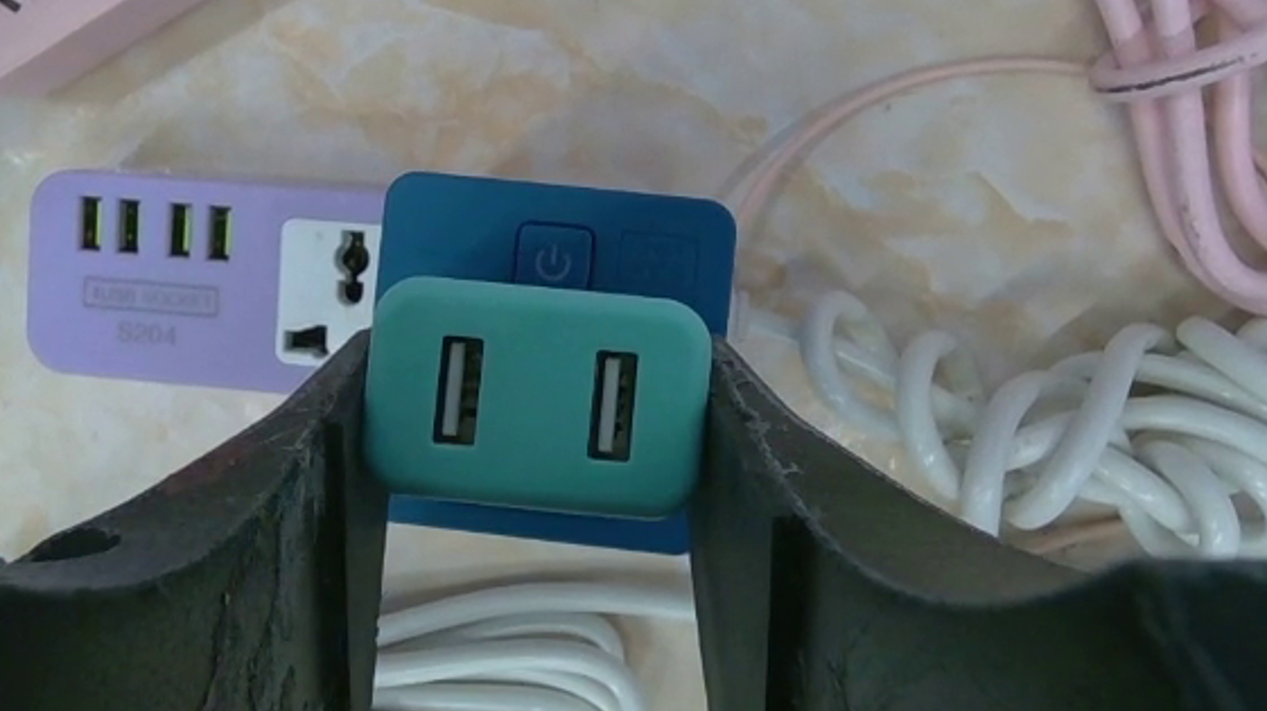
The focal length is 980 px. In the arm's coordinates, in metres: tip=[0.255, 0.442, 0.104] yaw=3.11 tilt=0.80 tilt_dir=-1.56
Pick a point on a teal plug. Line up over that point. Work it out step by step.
Teal plug: at (538, 384)
Going straight down, the gripper lands at: (543, 351)
Gap right in the picture ≈ 0.002 m
Gap up in the picture ≈ 0.003 m
Picture right, in the arm's axes = (cos(yaw), sin(yaw)) = (cos(3.11), sin(3.11)) = (-1.000, 0.032)
Picture up, in the arm's axes = (-sin(yaw), cos(yaw)) = (-0.032, -1.000)
Move = gap right × picture right + gap up × picture up = 0.002 × (-1.000, 0.032) + 0.003 × (-0.032, -1.000) = (-0.002, -0.003) m
Target = tip + move = (0.255, 0.442) + (-0.002, -0.003) = (0.253, 0.439) m
Length of the move = √((-0.002)² + (-0.003)²) = 0.004 m
Lined up before moving (within 0.02 m)? 0.004 < 0.02, so yes
